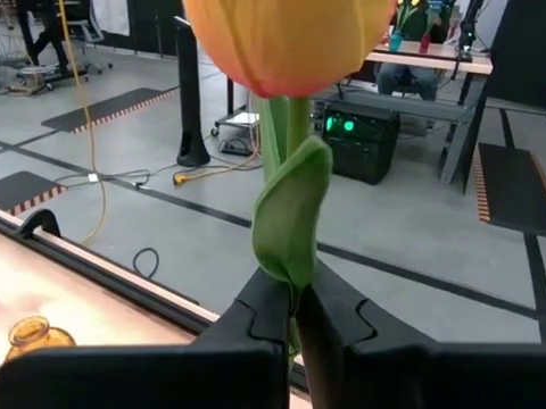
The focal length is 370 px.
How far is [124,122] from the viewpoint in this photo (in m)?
3.70

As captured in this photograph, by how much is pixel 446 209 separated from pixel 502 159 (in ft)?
3.94

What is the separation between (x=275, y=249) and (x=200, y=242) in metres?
2.08

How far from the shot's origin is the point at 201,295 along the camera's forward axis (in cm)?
175.2

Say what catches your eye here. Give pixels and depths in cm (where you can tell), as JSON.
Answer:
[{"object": "leaf", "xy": [291, 227]}, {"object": "orange-yellow tulip", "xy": [283, 41], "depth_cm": 7.4}]

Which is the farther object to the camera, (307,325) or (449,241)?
(449,241)

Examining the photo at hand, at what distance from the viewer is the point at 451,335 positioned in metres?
1.61

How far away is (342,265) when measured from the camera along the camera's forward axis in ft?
6.43

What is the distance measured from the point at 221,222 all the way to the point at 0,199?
1.52 m

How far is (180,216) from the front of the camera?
2340 millimetres

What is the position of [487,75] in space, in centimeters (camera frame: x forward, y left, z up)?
(240.1, -135.9, 82.0)

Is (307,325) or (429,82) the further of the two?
(429,82)

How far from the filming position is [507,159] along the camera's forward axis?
3.28m

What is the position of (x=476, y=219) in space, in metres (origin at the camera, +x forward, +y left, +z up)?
(2.427, -1.301, -0.099)

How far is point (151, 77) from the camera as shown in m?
5.15

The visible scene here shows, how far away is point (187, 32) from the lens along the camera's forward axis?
8.021 ft

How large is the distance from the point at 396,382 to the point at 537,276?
7.863 feet

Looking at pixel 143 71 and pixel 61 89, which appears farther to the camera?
pixel 143 71
